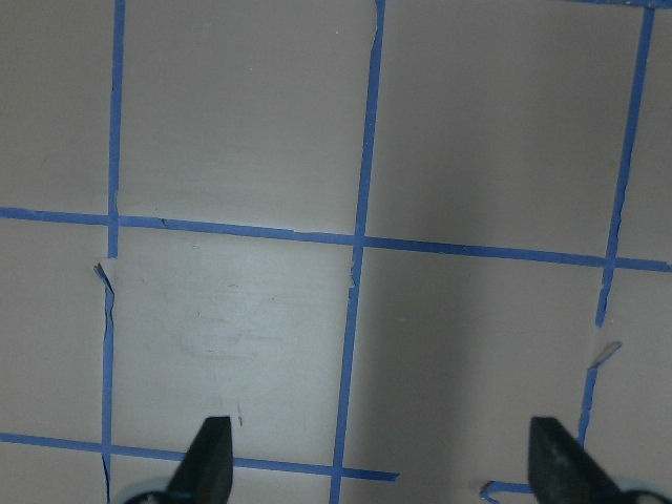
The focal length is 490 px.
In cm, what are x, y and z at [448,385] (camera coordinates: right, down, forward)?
(10.9, 13.1, 48.3)

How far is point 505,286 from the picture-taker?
0.47 meters

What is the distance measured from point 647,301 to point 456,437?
22.7 centimetres

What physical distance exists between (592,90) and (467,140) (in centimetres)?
12.1

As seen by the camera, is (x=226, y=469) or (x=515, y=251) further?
(x=515, y=251)

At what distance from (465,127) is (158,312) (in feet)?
1.13

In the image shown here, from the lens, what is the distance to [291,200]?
463 mm

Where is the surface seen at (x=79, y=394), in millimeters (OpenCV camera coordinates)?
(-264, 143, 495)

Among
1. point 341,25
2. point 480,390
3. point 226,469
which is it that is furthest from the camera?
point 480,390

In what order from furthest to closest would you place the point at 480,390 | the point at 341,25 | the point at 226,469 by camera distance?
the point at 480,390 → the point at 341,25 → the point at 226,469

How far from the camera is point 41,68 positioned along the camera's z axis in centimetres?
45.4

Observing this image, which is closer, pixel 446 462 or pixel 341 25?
pixel 341 25

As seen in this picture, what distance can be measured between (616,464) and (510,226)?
0.27m

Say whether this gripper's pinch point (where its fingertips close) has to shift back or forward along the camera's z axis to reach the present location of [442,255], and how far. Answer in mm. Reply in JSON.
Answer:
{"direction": "forward", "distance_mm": 306}

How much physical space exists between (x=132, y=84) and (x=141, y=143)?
54 millimetres

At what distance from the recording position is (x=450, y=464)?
49.4cm

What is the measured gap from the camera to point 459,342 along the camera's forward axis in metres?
0.48

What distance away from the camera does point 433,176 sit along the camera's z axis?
457mm

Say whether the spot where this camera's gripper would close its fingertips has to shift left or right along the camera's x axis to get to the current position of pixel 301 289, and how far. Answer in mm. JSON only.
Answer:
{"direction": "left", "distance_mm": 48}

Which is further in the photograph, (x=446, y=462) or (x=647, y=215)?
(x=446, y=462)

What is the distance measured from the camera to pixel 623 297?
1.534 feet

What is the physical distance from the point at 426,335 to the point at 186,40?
0.36 meters

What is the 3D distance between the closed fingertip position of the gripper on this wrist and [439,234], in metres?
0.32

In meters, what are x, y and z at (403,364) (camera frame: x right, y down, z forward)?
(0.064, 0.110, 0.482)

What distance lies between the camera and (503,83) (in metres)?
0.45

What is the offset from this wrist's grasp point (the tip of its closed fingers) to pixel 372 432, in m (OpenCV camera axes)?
(0.021, 0.122, 0.331)

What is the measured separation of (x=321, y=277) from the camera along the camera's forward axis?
472 mm
